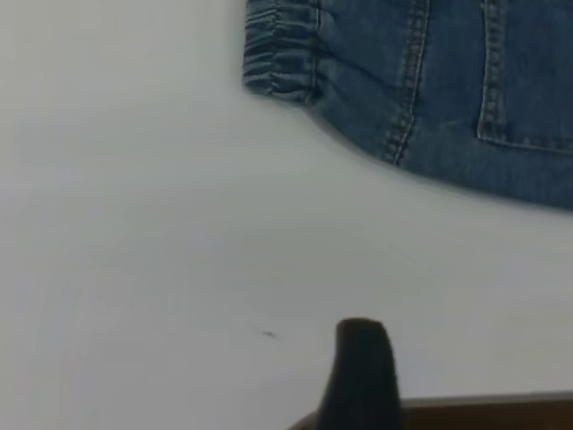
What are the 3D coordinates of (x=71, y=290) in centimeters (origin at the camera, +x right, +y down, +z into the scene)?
(-10.6, 3.7, 40.8)

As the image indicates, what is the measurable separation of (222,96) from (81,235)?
113 millimetres

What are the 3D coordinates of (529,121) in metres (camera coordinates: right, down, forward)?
(0.130, -0.050, 0.443)

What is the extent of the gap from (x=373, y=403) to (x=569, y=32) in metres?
0.41

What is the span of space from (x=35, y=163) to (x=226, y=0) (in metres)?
0.15

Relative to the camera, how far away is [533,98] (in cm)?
44.7

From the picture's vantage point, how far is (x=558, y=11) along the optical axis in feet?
1.53

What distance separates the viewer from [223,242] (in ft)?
1.38

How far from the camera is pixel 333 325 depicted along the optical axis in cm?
39.9

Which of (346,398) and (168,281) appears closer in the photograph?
(346,398)

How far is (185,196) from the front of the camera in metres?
0.44

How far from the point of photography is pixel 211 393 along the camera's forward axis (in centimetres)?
38.2

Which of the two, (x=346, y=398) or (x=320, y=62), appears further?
(x=320, y=62)

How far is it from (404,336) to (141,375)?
125 millimetres

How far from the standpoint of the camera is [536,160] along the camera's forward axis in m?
0.44

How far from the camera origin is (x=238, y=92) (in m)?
0.47

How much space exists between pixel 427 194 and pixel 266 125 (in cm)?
9.7

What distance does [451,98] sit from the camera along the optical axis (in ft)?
1.46

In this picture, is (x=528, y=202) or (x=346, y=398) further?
(x=528, y=202)

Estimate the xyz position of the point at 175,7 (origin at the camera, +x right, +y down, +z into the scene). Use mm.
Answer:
(-68, -126, 496)

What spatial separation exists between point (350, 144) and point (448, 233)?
2.83 inches
